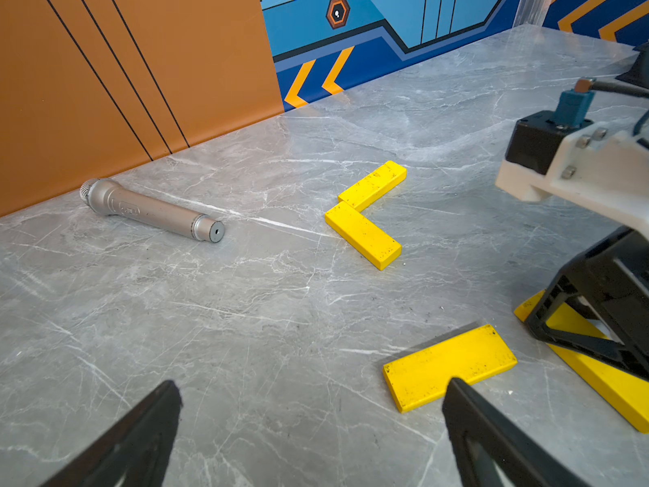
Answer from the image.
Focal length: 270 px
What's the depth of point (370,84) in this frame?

540 mm

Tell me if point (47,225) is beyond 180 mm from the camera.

yes

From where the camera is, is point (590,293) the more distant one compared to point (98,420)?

no

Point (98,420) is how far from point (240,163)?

336 mm

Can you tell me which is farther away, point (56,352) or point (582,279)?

point (56,352)

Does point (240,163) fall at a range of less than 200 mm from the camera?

no

